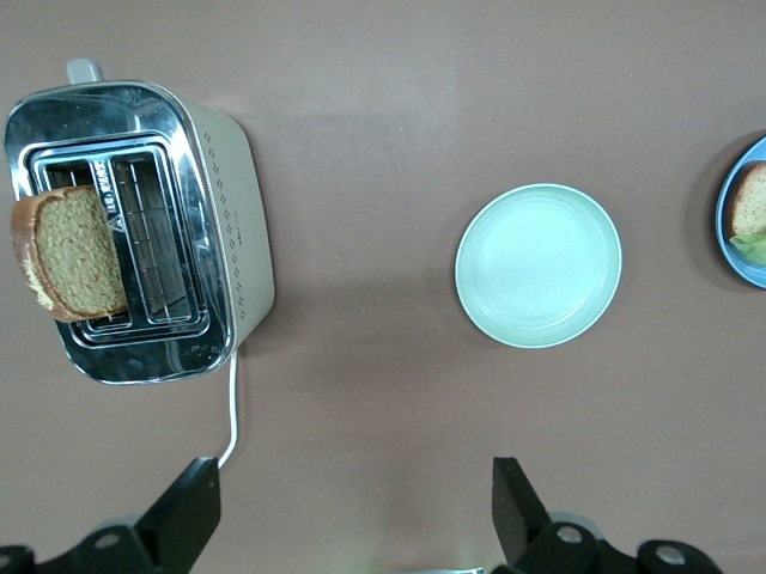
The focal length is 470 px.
(1) Annotating this image, I draw a line starting at the gripper and ending at the slice @ <65, 251>. Does it head right or left?
Solution: left
(2) Would the toaster @ <165, 160> mostly fit inside a crop of the image's right half?
Solution: no
